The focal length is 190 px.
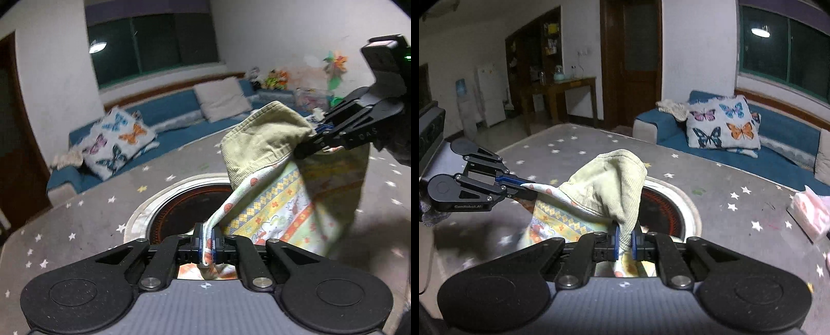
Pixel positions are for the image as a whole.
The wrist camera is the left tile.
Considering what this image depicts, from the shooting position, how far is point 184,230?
12.66 inches

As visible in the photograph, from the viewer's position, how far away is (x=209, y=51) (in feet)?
8.562

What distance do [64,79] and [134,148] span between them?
1.050 meters

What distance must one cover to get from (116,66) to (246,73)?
6.095ft

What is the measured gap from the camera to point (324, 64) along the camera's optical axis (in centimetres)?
147.6

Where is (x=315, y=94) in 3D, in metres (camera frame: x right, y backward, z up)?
(1.120, -1.604, 0.905)

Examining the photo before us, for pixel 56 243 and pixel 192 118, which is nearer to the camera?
pixel 56 243

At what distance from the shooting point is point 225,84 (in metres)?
1.982

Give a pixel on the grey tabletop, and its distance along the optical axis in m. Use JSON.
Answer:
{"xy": [77, 227], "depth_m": 0.351}

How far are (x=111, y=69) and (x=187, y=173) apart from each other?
2.398m

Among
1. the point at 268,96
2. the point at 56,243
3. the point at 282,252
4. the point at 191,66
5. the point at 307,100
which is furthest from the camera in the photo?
the point at 191,66

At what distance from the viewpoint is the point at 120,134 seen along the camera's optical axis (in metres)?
1.386

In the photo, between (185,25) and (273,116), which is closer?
(273,116)

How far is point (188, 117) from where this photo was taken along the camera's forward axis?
196.9 cm

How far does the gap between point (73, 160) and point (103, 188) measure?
101.2cm

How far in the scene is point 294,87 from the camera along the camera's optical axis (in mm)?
1979

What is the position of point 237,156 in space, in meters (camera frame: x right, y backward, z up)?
(0.031, -0.197, 0.027)

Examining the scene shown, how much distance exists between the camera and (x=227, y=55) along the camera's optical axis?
8.458 feet
